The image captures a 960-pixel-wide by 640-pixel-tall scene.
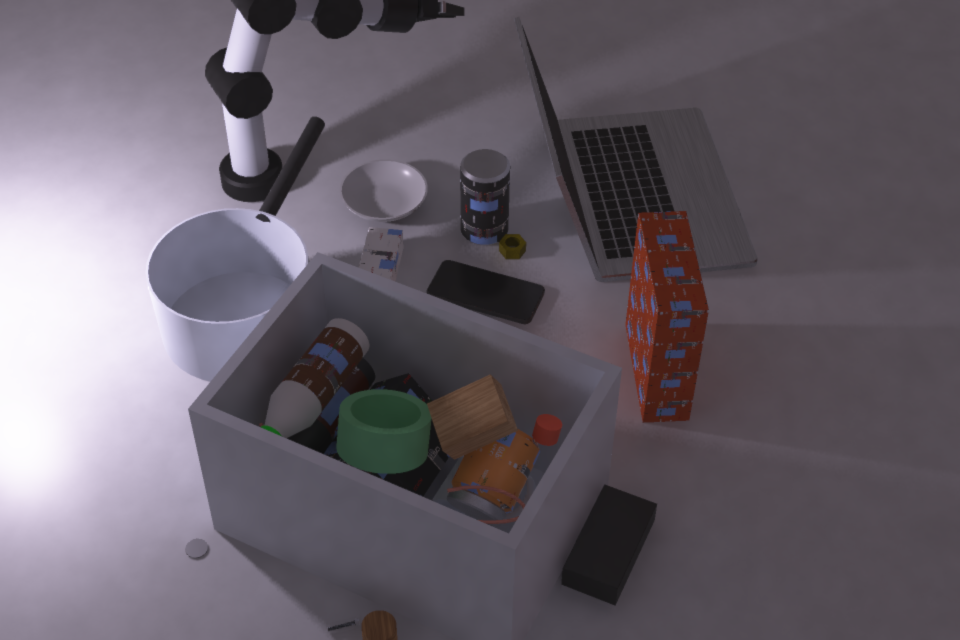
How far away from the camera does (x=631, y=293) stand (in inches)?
73.66

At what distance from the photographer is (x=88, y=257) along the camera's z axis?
201.2 cm

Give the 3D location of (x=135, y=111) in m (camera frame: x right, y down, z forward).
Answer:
(-0.512, -0.310, 2.218)

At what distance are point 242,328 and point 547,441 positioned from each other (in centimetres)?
41.4

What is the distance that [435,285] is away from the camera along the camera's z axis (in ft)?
6.463

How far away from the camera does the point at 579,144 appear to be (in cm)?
215.5

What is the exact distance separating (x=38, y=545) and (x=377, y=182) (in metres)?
0.705

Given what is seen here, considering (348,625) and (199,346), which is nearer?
(348,625)

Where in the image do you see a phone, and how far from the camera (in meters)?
(486, 291), 1.963 meters

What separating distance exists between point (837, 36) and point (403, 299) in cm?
103.3

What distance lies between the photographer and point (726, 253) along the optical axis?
6.591ft

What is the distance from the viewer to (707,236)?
203.1cm

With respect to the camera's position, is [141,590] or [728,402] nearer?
[141,590]

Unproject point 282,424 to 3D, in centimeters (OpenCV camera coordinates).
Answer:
(-21.2, 11.2, 160.2)

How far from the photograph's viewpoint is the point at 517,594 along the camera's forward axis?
4.977 ft

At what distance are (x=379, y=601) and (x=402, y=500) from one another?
0.709 ft

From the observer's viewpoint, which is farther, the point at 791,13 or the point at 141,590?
the point at 791,13

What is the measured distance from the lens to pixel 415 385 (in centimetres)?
172.0
